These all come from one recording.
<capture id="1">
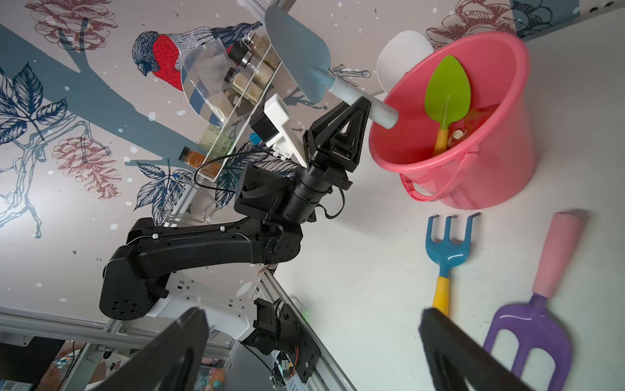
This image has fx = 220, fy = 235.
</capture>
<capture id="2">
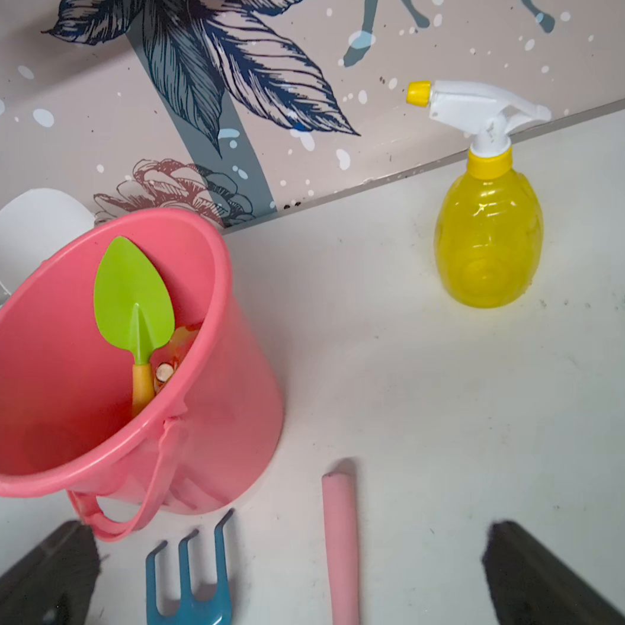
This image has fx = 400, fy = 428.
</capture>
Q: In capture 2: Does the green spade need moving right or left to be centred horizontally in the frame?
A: right
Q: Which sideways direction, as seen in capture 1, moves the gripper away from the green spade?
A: left
